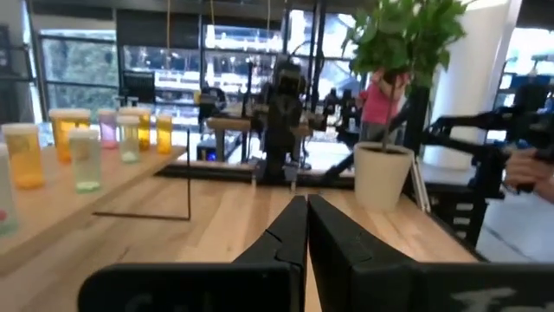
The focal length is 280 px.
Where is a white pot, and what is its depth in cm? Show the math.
Location: (382, 169)
Endpoints: (380, 210), (383, 152)
Size in the image = √((383 − 380)² + (210 − 152)²) = 58 px
True size ≈ 13.1 cm
Distance from the camera = focal length × true size ÷ size in the image = 280 × 13.1 ÷ 58 = 63.2 cm
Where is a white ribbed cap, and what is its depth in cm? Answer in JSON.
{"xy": [78, 133], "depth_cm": 26.9}
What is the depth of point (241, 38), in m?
4.21
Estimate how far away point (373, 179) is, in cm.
60.8
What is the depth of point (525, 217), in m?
2.83
